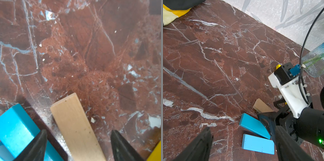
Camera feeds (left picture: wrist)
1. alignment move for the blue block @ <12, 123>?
Left 2.6in / up 0.4in.
